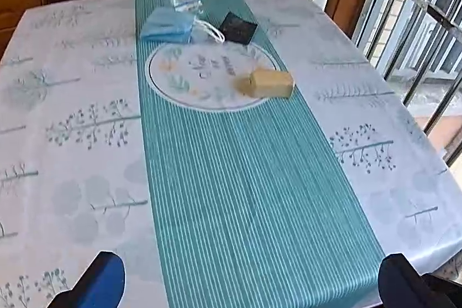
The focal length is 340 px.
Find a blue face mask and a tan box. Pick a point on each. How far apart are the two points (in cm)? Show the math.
Blue face mask: at (168, 27), depth ≈ 50.6 cm
Tan box: at (268, 83), depth ≈ 46.0 cm
Difference in the image plane ≈ 19.2 cm
Depth difference = 50.6 - 46.0 = 4.6 cm
Straight-line distance = sqrt(difference in the image plane^2 + depth difference^2) = sqrt(19.2^2 + 4.6^2) = 19.7 cm
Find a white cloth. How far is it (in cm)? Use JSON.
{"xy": [60, 142], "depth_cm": 37.2}
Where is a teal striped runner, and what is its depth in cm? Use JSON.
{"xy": [248, 187], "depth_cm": 37.7}
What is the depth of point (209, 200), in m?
0.359
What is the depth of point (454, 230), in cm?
38.3
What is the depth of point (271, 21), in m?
0.626
